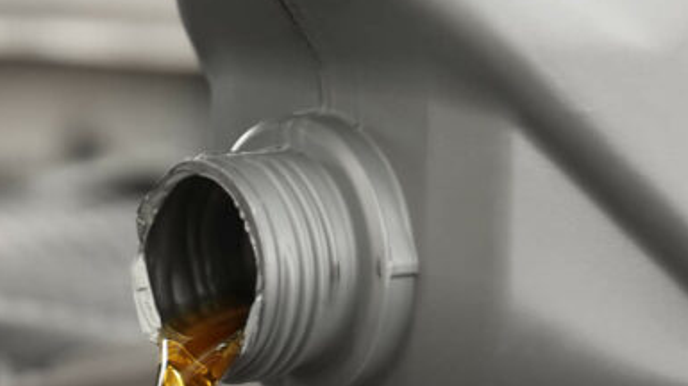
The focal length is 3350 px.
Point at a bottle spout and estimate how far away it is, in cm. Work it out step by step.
Pixel: (281, 249)
Edges: (138, 217), (410, 279)
Span in pixels = √((410 - 138)² + (279 - 217)²) = 279 px
Real span ≈ 4.5 cm
Depth = focal length × real span / span in pixels = 3350 × 4.5 / 279 = 54.0 cm
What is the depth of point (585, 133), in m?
0.539
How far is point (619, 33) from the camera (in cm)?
53.9
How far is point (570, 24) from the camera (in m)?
0.536
